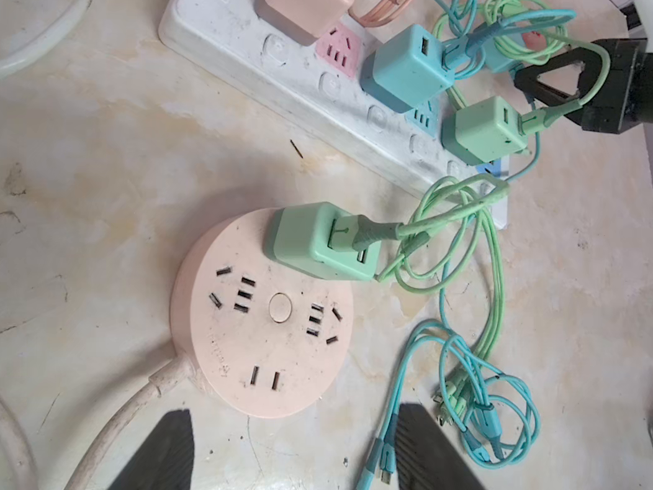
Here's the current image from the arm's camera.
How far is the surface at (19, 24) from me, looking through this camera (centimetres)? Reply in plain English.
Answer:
Its depth is about 18 cm.
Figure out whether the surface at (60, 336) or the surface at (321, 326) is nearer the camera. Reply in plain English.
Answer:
The surface at (60, 336) is in front.
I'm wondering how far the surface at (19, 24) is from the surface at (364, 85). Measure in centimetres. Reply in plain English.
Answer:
Around 20 cm, point to point.
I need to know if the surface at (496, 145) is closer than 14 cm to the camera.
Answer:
No
